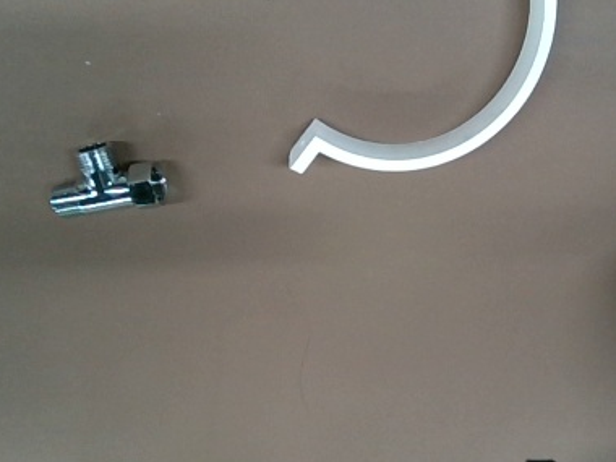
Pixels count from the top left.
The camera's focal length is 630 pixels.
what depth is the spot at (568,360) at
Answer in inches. approximately 16.9 in
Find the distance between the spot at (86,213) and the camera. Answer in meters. approximately 0.378 m
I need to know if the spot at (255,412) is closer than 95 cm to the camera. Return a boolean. true
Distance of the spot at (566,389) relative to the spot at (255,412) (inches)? approximately 8.9 in
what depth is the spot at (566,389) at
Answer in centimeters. approximately 44.1 cm
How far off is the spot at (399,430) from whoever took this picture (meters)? approximately 0.454 m
